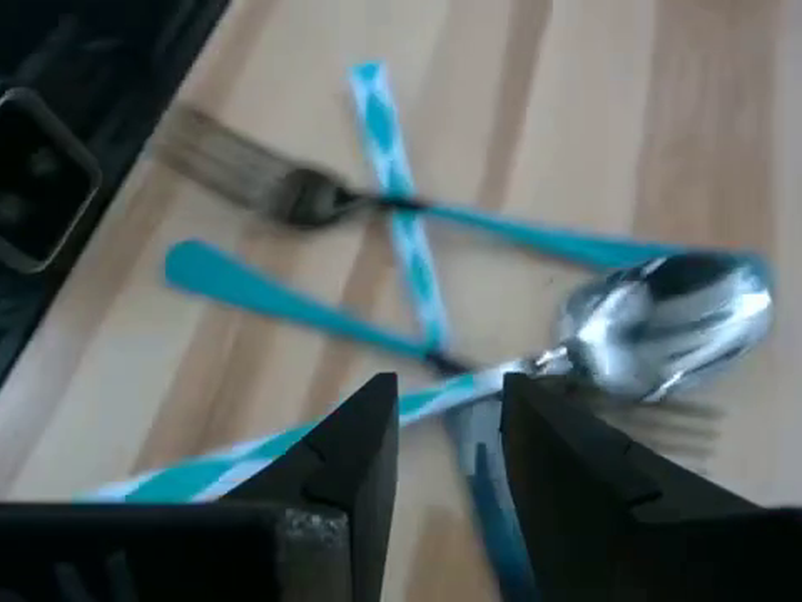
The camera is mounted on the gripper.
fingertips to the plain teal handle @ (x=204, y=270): 11.0cm
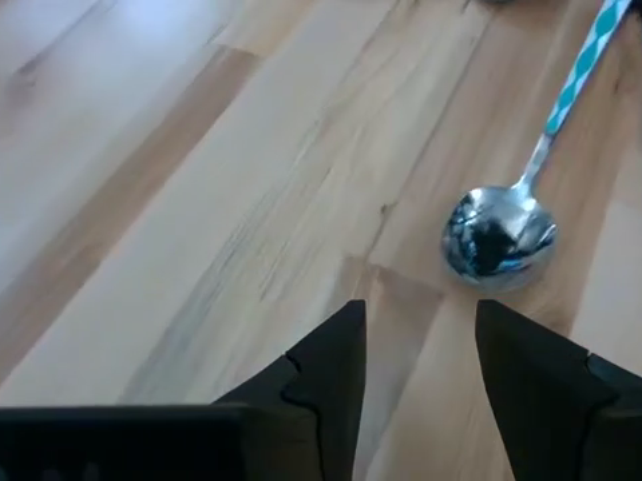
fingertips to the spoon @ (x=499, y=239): 4.8cm
